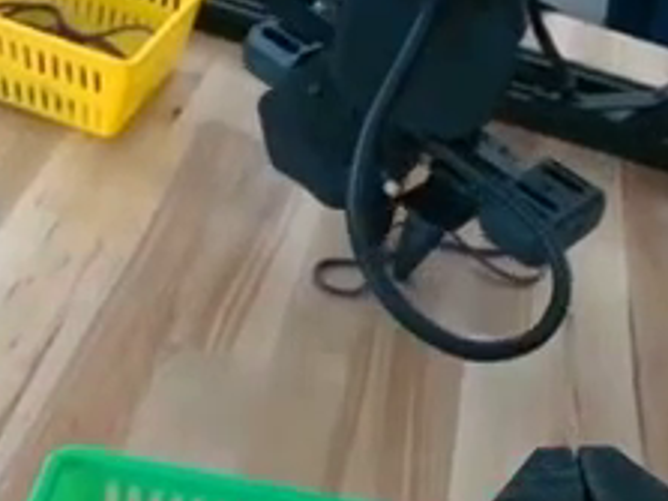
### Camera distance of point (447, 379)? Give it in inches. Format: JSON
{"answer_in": 17.8}

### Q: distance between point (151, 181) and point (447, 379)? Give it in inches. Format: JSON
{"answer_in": 7.3}

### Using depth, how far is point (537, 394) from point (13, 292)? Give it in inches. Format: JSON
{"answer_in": 9.4}

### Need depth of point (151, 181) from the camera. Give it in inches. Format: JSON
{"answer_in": 20.5}

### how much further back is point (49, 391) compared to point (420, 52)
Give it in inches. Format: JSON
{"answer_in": 3.7}

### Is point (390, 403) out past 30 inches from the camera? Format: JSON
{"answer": false}

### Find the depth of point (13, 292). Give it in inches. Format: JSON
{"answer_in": 17.6}

